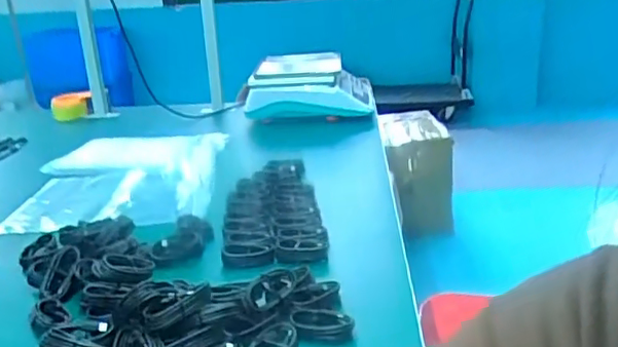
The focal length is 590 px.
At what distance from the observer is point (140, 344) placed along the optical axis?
0.601 m

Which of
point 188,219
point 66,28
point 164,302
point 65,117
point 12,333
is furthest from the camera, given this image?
point 66,28

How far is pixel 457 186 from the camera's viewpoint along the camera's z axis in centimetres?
285.6

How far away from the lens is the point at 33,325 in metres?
0.693

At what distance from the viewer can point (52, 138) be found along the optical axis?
1542 mm

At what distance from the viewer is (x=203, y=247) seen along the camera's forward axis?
2.829ft

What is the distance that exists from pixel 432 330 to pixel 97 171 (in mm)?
721

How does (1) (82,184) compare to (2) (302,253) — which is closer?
(2) (302,253)

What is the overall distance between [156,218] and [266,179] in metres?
0.199

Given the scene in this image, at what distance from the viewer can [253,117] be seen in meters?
1.388

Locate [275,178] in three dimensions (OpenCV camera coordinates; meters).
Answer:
(-0.061, 0.008, 1.062)

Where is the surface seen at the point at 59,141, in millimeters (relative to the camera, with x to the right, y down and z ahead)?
(-647, -84, 1544)

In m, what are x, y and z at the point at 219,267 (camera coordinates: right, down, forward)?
(-0.126, 0.132, 0.834)

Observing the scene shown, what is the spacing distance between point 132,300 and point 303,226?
337mm

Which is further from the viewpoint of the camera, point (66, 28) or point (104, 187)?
point (66, 28)

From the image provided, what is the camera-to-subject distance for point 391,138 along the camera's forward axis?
7.226ft

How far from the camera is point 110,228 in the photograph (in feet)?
2.745

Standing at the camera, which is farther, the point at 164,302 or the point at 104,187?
the point at 104,187

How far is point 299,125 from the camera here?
140.1cm

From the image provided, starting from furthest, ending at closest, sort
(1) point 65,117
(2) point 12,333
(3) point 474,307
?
1. (1) point 65,117
2. (3) point 474,307
3. (2) point 12,333

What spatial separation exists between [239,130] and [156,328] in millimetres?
801

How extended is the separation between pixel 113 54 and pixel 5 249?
183.9 centimetres

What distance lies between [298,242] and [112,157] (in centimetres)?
72.8
